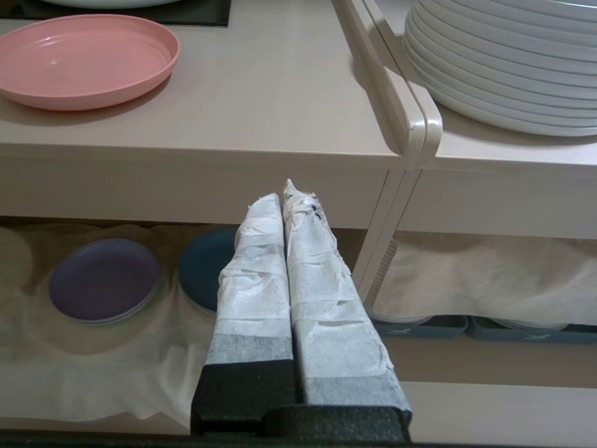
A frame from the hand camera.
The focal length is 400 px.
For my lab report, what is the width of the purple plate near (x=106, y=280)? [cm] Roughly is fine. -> 19 cm
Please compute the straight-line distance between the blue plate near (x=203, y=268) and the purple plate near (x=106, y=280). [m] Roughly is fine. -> 0.18 m
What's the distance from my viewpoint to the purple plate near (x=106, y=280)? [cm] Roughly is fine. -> 75 cm
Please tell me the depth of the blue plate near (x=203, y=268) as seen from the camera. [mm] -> 752 mm
